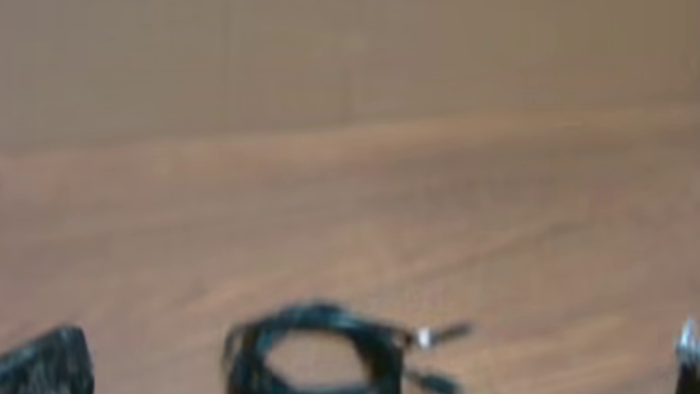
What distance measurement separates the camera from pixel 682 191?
0.68m

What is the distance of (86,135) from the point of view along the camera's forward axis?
635 millimetres

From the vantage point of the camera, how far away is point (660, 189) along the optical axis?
2.210 ft

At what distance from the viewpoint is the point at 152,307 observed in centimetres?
45.6

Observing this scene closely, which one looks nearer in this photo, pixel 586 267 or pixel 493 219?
pixel 586 267

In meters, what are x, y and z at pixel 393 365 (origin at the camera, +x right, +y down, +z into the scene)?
(0.029, 0.108, 0.397)

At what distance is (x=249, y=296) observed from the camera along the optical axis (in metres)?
0.47

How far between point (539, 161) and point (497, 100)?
139 mm

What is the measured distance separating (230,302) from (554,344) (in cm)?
24.6

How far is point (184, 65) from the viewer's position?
632mm

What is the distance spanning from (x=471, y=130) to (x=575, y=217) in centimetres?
20.3

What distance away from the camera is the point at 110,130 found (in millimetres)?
640

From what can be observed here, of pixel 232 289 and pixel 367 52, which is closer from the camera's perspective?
pixel 232 289

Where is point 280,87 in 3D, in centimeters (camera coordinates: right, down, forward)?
(-7.8, -12.5, 68.4)

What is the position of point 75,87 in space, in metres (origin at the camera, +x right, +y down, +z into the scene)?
(-0.270, -0.109, 0.606)

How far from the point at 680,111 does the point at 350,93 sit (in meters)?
0.54

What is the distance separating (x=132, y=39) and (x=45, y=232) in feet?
0.67

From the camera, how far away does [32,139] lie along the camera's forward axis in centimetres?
61.8

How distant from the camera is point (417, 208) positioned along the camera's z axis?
0.59m

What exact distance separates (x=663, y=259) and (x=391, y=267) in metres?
0.27

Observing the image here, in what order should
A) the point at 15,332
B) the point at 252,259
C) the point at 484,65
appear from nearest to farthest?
1. the point at 15,332
2. the point at 252,259
3. the point at 484,65

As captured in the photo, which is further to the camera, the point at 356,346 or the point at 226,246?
the point at 226,246

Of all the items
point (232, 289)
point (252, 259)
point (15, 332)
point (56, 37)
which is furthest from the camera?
point (56, 37)
